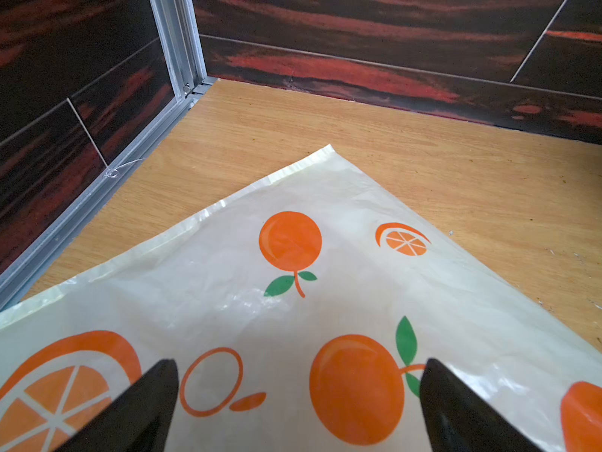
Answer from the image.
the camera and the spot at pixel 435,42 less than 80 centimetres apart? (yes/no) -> Yes.
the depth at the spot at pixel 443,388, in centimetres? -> About 7.9 centimetres from the camera.
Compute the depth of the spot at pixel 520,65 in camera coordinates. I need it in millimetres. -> It's 326 millimetres away.
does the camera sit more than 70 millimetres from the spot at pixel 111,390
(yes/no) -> Yes.
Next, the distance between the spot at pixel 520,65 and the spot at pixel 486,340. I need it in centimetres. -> roughly 35.4 centimetres
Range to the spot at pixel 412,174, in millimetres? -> Around 282 millimetres.
